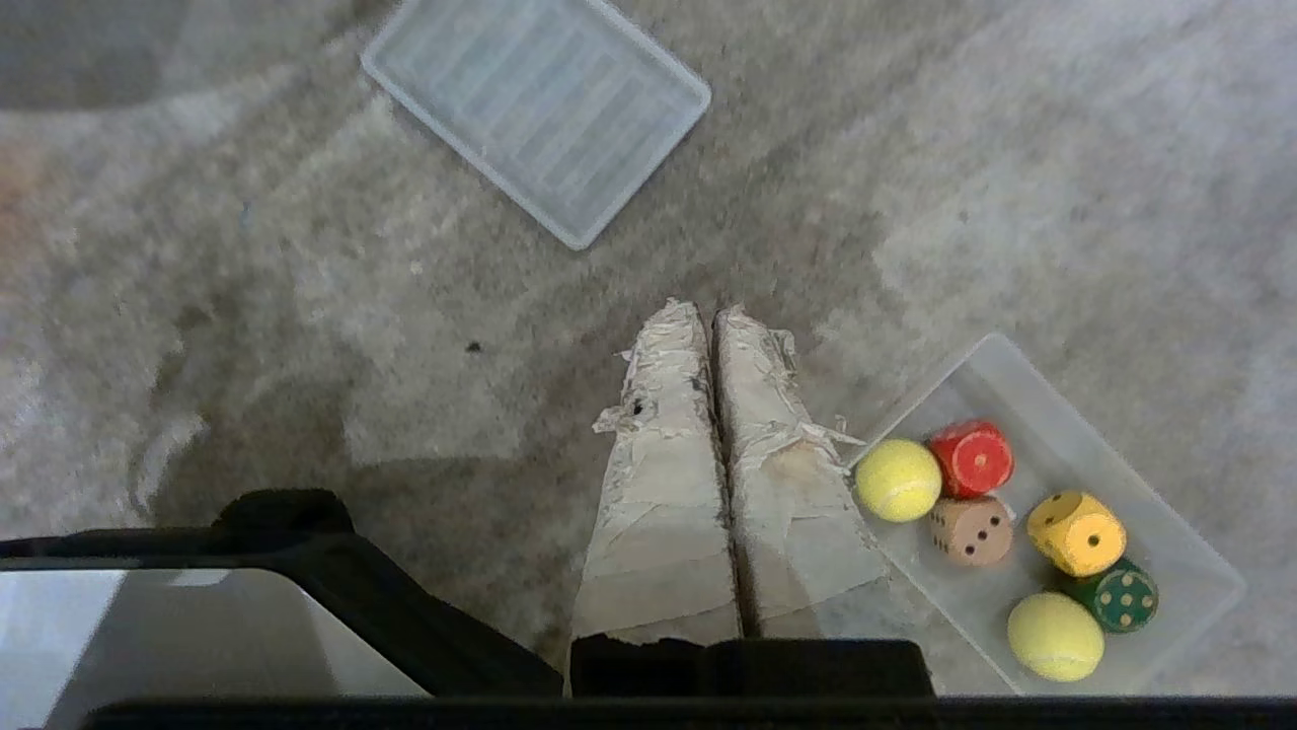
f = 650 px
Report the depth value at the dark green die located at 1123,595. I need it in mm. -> 489 millimetres
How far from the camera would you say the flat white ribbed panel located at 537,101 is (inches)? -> 22.7 inches
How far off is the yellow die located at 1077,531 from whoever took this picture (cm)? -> 49.2 centimetres
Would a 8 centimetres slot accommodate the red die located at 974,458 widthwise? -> Yes
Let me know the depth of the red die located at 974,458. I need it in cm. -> 49.9 centimetres
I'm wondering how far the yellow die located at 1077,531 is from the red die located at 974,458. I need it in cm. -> 9.5 centimetres
